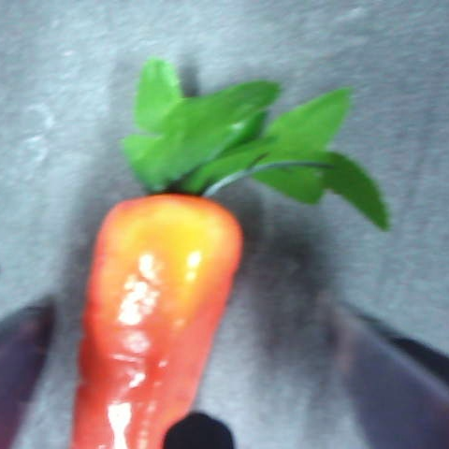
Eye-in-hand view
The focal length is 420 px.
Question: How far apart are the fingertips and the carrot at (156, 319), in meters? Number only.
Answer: 0.030

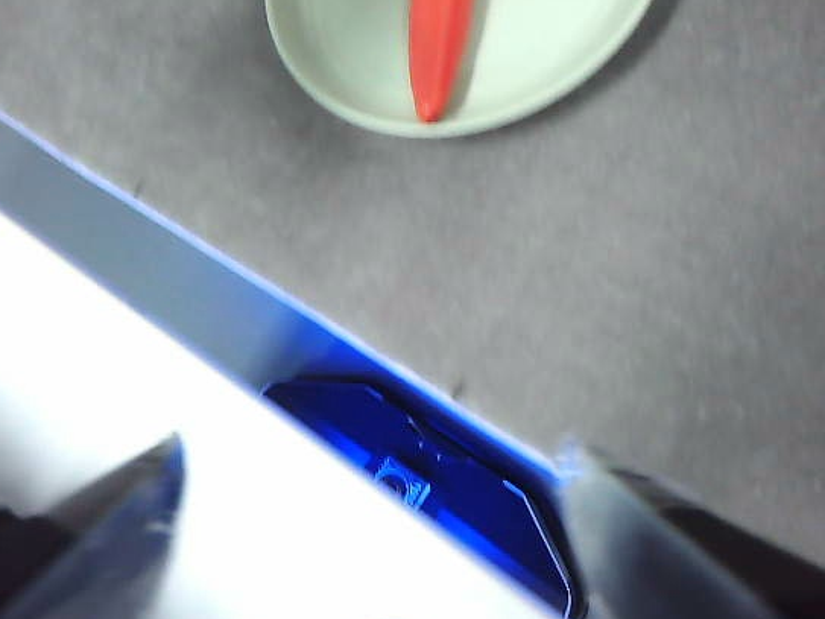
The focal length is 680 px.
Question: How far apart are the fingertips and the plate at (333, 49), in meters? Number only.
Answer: 0.294

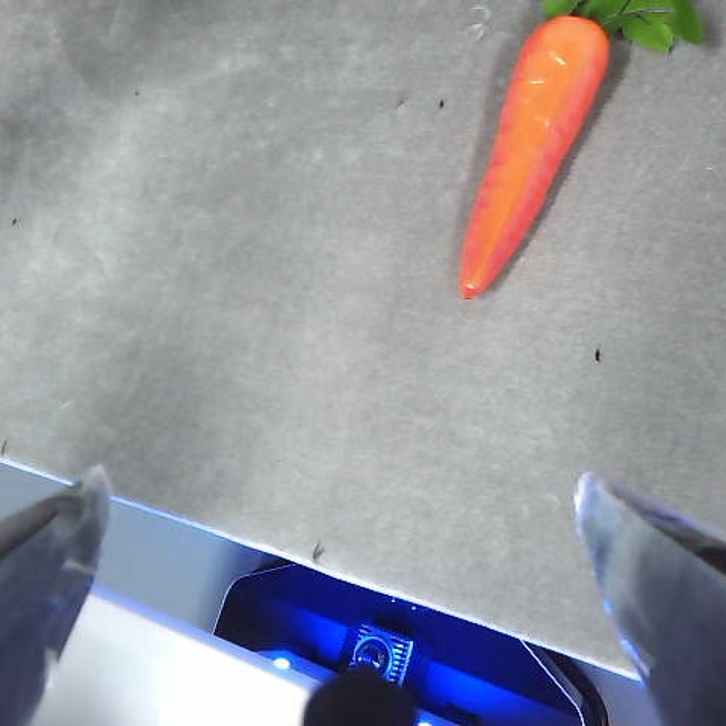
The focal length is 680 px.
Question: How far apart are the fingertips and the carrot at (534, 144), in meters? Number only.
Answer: 0.239

